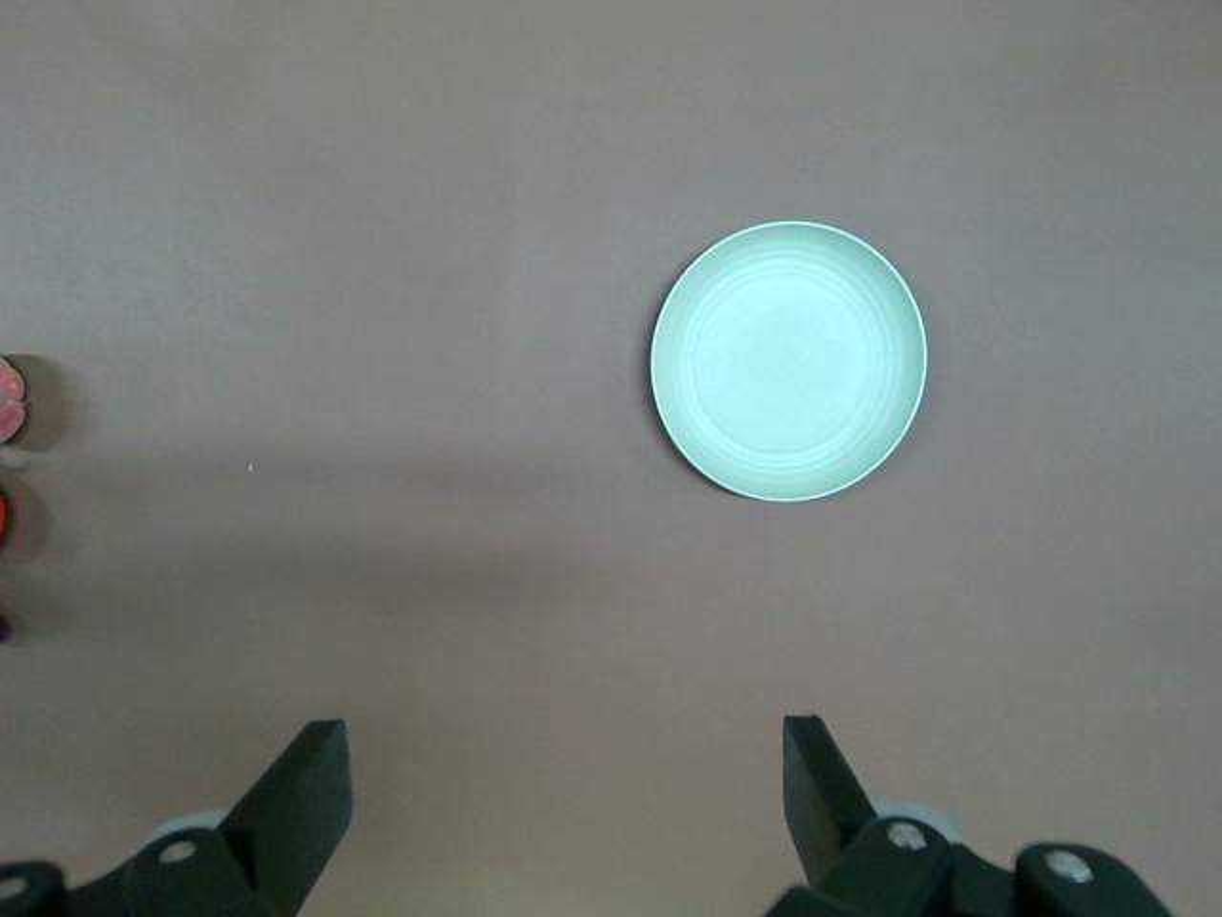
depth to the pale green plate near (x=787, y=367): 23.9in.
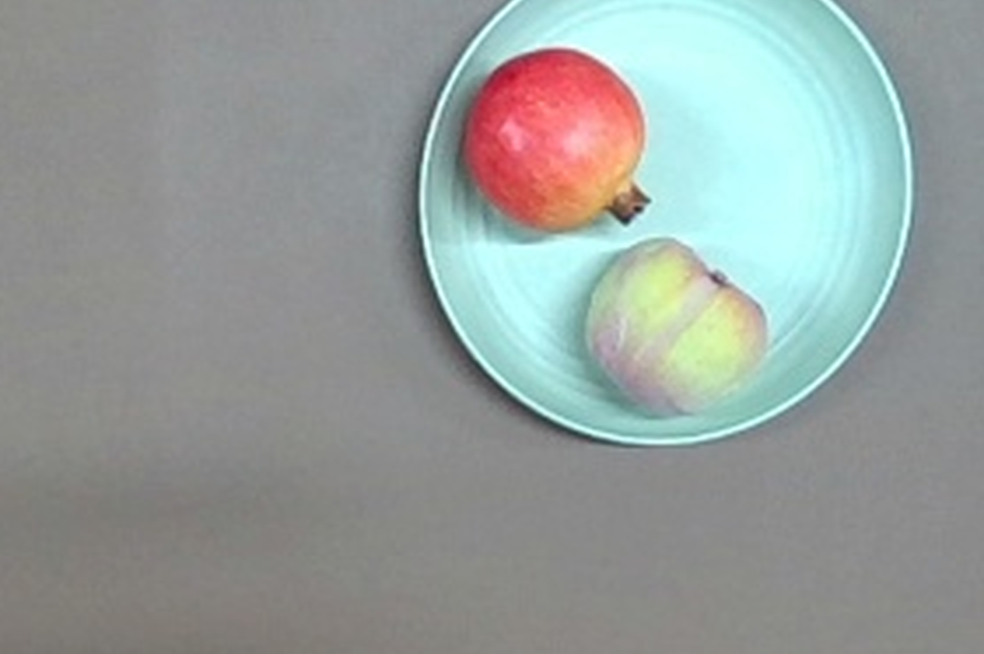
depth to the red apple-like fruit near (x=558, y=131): 22.1in.
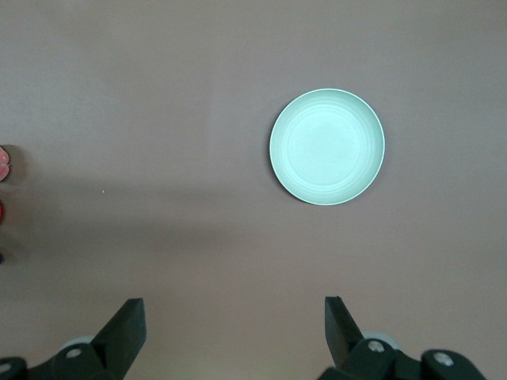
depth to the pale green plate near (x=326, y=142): 23.7in.
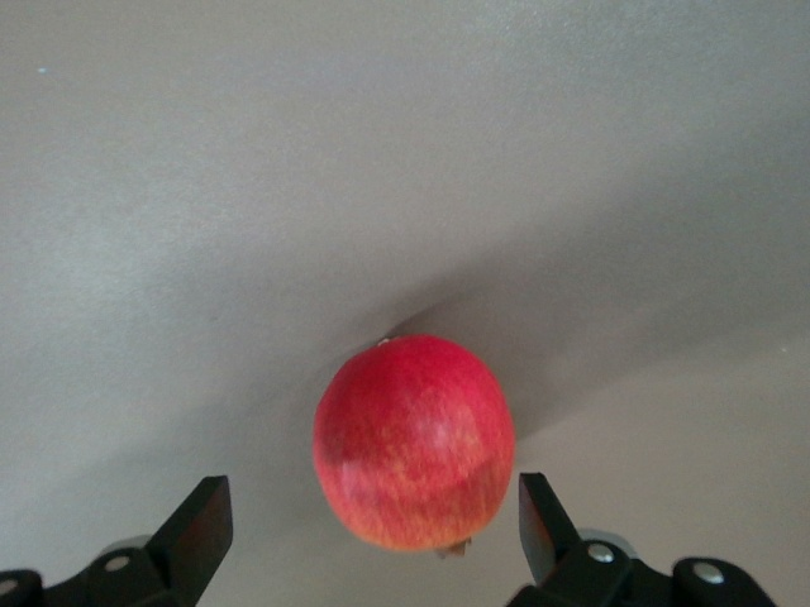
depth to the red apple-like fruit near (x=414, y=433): 6.2in.
